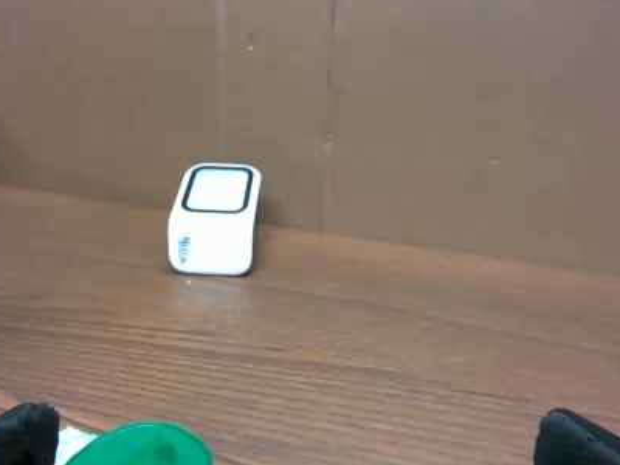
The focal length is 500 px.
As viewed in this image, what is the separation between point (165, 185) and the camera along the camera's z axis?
0.706 meters

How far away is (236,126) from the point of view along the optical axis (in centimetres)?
64.2

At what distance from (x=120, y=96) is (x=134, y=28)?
0.301 feet

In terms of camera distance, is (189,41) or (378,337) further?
(189,41)

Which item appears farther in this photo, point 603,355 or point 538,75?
point 538,75

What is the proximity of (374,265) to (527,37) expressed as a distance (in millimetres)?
283

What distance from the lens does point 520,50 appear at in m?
0.521

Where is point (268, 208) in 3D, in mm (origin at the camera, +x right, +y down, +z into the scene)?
(-55, -32, 672)

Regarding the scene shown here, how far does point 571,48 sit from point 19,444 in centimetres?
56.9

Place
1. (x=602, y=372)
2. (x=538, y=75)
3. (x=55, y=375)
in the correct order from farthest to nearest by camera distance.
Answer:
(x=538, y=75) > (x=602, y=372) > (x=55, y=375)

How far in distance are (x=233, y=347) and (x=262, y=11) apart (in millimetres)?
385

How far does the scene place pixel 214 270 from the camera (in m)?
0.532

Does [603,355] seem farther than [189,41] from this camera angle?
No

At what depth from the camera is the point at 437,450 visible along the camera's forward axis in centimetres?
32.9

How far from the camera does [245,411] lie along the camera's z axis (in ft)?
1.157

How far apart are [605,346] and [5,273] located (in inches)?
23.37

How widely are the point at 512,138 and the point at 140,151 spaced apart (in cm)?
47.9

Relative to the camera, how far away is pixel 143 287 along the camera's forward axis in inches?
19.95

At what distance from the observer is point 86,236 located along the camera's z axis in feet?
2.029

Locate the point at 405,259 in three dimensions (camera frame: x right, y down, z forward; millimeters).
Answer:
(112, 32, 597)

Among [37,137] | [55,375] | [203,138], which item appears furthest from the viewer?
[37,137]

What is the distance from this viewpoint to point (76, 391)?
0.363 metres

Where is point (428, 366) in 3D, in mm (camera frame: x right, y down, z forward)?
(97, 110, 410)
